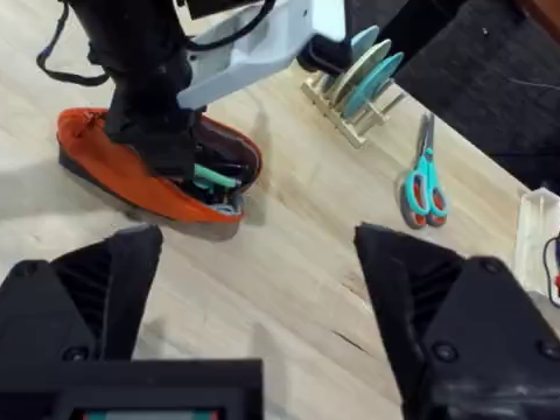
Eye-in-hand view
How far is the spot at 485,75 from where the picture was taken?
(A) 225.7 cm (B) 356.5 cm (C) 142.9 cm
A
Quick one: depth of the spot at 210,84?
(A) 30.1 cm (B) 7.3 cm (C) 14.9 cm
A
please estimate depth for the spot at 161,124
(A) 18.7 cm (B) 32.4 cm
B
What is the depth value of the spot at 152,16?
(A) 45.2 cm (B) 16.3 cm (C) 27.2 cm
C
What distance is there between the spot at 225,208 and the spot at 161,124?
(A) 9.1 cm (B) 17.6 cm (C) 4.7 cm (D) 2.4 cm
B
Quick sanity check: the spot at 525,82 more than 600 cm out from the camera?
(A) Yes (B) No
B
